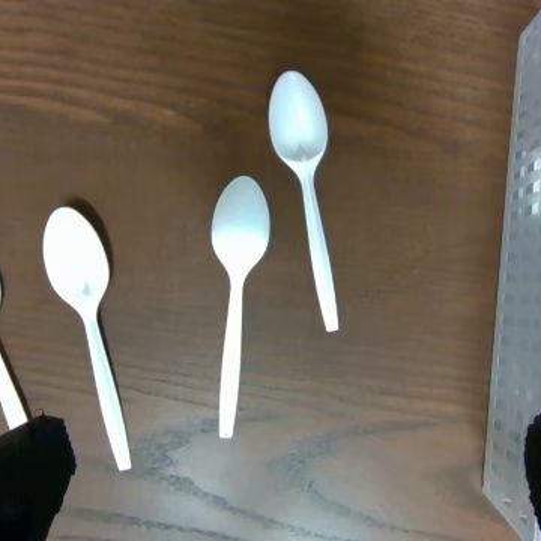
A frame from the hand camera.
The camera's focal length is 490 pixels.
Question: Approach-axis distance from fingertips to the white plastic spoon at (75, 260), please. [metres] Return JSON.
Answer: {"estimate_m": 0.21}

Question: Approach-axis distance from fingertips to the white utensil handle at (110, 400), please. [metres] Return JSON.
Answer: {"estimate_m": 0.17}

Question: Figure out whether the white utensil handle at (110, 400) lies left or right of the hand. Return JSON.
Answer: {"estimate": "left"}

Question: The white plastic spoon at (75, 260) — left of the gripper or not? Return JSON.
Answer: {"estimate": true}

